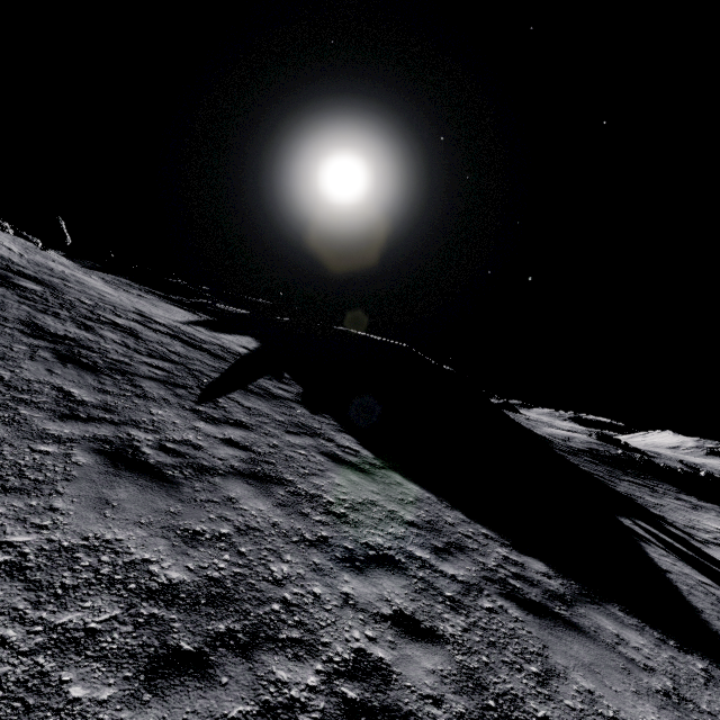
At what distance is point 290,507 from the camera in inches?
204

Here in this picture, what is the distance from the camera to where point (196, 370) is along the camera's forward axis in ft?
34.0

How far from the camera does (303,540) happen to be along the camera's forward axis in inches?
179

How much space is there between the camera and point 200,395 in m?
8.45

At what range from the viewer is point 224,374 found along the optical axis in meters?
11.3

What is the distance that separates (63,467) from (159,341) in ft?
29.1

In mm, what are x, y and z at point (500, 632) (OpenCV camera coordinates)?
(1660, 3233, 4266)

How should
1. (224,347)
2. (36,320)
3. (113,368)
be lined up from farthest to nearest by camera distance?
(224,347) > (36,320) > (113,368)

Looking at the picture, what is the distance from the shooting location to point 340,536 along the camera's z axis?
4965 millimetres

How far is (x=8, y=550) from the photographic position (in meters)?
2.90

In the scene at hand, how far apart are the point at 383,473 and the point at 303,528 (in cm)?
357

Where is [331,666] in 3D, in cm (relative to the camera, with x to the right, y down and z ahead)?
(-24, 256, 301)

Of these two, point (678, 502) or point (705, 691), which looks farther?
point (678, 502)

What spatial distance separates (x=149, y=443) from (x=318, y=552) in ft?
9.93

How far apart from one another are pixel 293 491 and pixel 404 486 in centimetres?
301

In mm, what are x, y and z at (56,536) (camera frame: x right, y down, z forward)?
(-2701, 1568, 3207)

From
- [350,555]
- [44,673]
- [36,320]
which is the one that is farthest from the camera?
[36,320]

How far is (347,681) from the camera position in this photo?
293cm

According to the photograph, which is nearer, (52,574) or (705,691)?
(52,574)

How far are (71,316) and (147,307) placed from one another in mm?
8398

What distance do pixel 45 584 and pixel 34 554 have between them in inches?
14.2

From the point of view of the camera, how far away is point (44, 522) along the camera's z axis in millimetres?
3295

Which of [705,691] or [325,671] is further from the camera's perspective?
[705,691]
